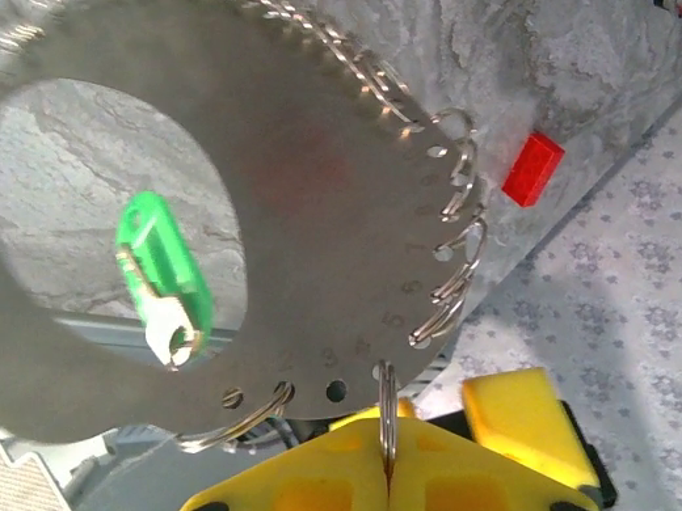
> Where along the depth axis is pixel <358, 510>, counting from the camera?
Approximately 2.5 in
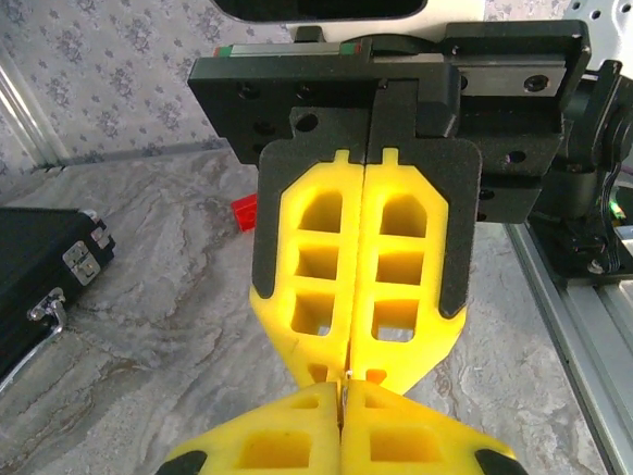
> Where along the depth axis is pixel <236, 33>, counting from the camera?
Approximately 25.4 in
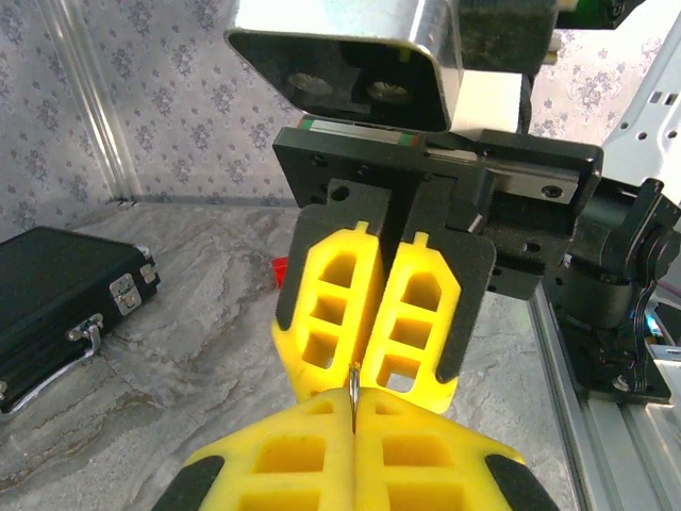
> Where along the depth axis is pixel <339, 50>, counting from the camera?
Approximately 3.1 in
